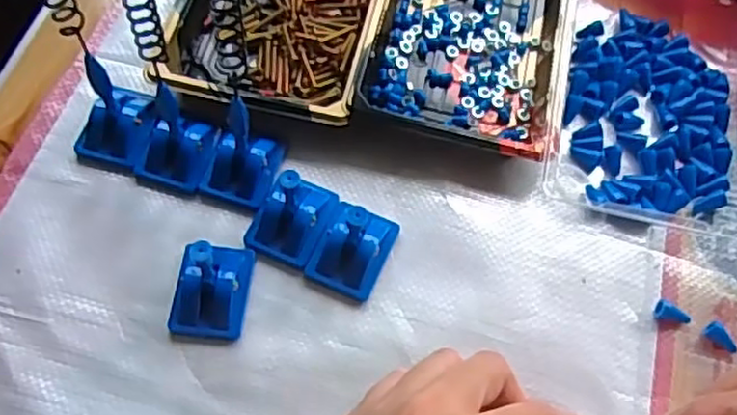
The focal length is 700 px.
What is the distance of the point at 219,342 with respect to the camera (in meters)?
0.327

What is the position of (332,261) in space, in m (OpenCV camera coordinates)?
(-0.017, 0.026, 0.338)

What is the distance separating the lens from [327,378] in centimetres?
32.3

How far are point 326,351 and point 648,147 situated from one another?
205mm

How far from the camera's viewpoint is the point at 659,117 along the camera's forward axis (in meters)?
0.392

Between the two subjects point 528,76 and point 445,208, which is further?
point 528,76

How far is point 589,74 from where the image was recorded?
0.402 metres

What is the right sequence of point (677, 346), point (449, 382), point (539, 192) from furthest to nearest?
1. point (539, 192)
2. point (677, 346)
3. point (449, 382)

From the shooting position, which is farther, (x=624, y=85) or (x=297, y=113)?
(x=624, y=85)

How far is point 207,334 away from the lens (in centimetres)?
32.3

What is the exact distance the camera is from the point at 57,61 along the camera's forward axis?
39.3 cm

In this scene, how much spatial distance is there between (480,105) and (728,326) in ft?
0.550

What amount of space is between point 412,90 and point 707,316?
190 millimetres

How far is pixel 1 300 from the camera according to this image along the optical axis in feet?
1.075

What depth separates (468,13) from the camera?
0.420m

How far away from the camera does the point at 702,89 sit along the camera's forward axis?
39.6 centimetres

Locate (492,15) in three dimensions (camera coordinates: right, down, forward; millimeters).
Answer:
(74, -114, 420)

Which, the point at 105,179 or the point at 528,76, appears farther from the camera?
the point at 528,76

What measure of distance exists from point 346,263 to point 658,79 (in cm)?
21.3

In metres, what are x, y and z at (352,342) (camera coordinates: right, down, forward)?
(-0.008, 0.063, 0.331)

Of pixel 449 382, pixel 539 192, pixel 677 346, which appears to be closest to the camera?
pixel 449 382

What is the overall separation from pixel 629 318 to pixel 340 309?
14.1cm

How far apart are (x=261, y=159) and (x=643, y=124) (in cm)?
21.2
